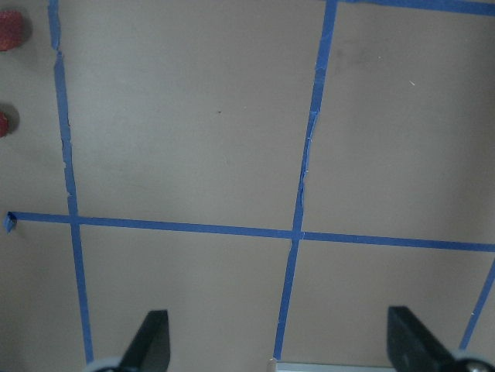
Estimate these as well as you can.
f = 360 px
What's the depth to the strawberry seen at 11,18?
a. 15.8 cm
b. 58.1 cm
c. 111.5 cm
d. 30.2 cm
d. 30.2 cm

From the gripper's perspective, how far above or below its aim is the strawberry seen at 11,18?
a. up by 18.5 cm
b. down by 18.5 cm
a. up by 18.5 cm

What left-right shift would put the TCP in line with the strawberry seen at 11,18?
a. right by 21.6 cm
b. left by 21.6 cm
b. left by 21.6 cm

